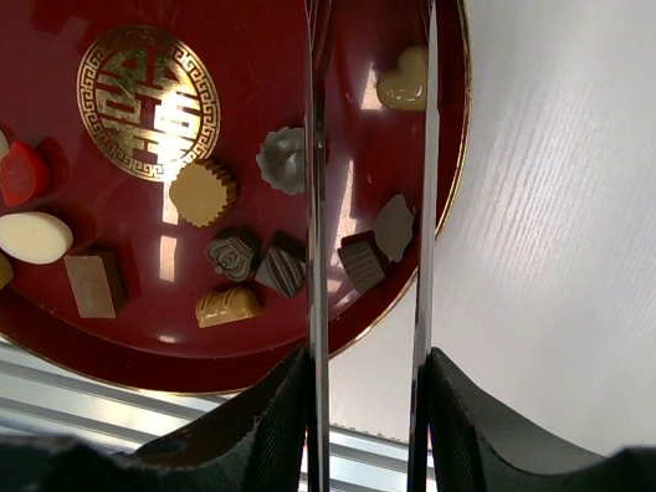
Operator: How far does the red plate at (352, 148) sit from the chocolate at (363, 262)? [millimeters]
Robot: approx. 55 mm
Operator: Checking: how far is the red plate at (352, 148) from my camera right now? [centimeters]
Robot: approx. 23 cm
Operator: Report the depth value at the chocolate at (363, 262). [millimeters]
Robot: approx. 242 mm
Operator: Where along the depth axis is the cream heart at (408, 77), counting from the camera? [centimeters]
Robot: approx. 21 cm
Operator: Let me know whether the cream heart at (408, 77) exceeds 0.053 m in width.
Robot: nope
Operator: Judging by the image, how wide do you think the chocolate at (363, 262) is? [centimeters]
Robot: approx. 2 cm
